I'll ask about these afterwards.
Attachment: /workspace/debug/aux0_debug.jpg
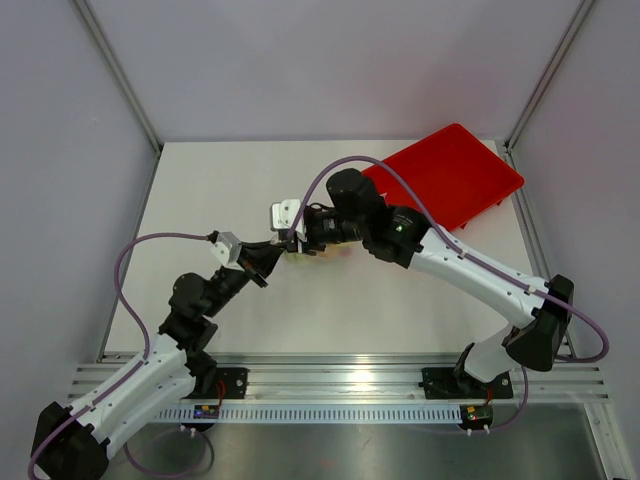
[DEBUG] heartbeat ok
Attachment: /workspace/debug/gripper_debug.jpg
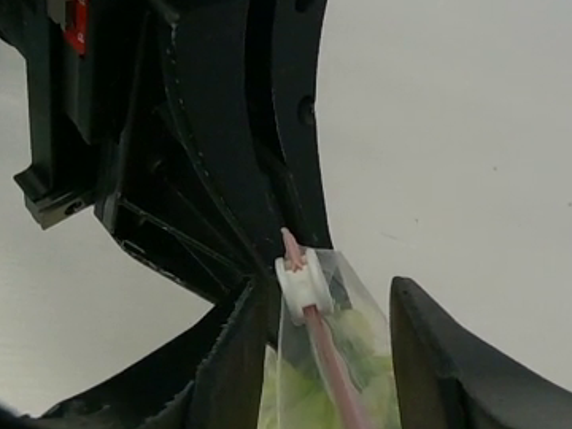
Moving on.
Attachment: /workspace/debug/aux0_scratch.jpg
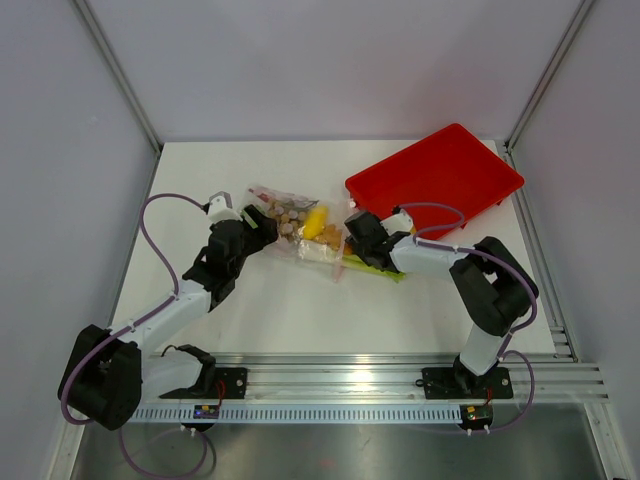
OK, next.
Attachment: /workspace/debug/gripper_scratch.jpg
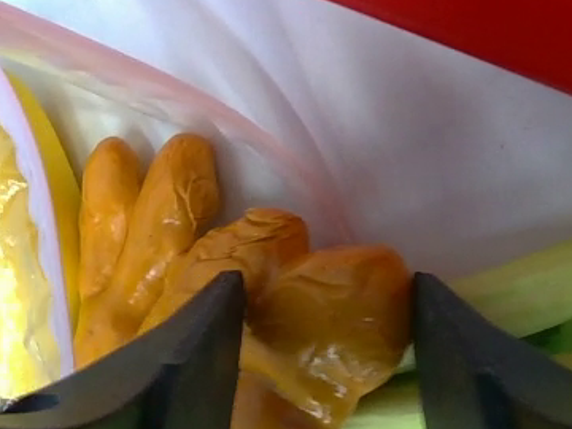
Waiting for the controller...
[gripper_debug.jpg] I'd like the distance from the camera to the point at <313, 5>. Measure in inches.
~6.1 inches

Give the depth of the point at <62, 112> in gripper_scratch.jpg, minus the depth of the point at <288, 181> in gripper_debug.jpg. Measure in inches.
2.0 inches

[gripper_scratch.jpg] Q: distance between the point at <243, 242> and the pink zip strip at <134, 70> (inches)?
~3.4 inches

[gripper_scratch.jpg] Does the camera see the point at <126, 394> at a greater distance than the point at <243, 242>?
No

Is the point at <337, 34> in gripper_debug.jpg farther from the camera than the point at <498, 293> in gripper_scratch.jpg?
Yes

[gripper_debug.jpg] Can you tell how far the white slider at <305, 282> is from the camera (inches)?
~6.9 inches

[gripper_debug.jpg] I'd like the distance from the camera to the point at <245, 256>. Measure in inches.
~7.2 inches

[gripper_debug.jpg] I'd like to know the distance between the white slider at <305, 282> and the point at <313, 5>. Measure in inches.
~2.9 inches

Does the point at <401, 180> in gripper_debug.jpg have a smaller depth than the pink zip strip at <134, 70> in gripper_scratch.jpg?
No

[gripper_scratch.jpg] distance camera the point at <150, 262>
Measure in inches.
~6.7 inches

